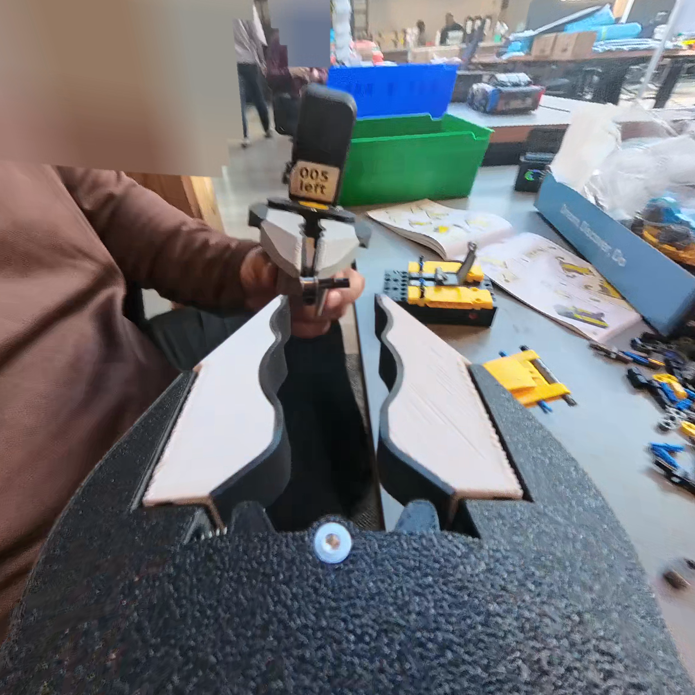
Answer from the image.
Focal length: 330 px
Prompt: how far away is the spot at pixel (187, 439) from the camera in this shot
No need to be exact.
Response: 7 cm

Prompt: How far does the spot at pixel (112, 443) lie from the point of view of this shot? No need to be exact.
Response: 22 cm

Prompt: From the camera's viewpoint, is the spot at pixel (298, 379) closer in than the spot at pixel (646, 55)?
Response: yes

Prompt: I'm wondering how far the spot at pixel (112, 443) is from the spot at pixel (263, 327). No need to be exact.
Response: 19 cm

Prompt: Does the spot at pixel (263, 327) fall at a range of less than 4.7 cm from the camera?
Response: no

Prompt: How far is the spot at pixel (429, 247) from where the picture was taken? No need to be exact.
Response: 43 cm

Prompt: The spot at pixel (689, 284) — depth? No need to be exact.
Response: 27 cm

